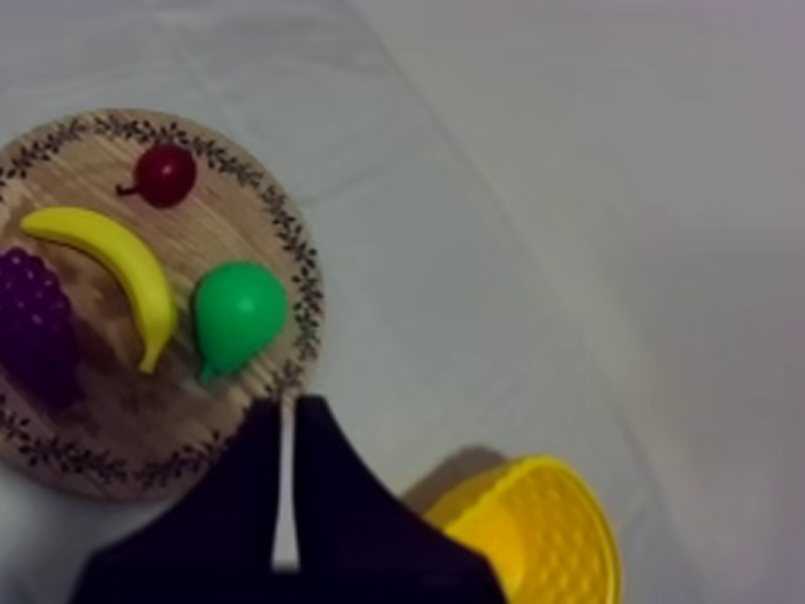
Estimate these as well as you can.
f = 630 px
Can you estimate how wide the pear seen at [237, 314] actually is?
(A) 133 millimeters
(B) 32 millimeters
(C) 16 millimeters
(D) 65 millimeters
Answer:
D
the pear seen at [237, 314] or the basket seen at [543, 532] nearer to camera
(A) the basket
(B) the pear
Answer:
B
Please determine how far apart the pear seen at [237, 314] and the basket seen at [543, 532] are.
(A) 693 millimeters
(B) 324 millimeters
Answer:
B
What's the distance from my viewpoint to the banana seen at [142, 278]?
(A) 215 millimeters
(B) 54 millimeters
(C) 428 millimeters
(D) 108 millimeters
Answer:
C
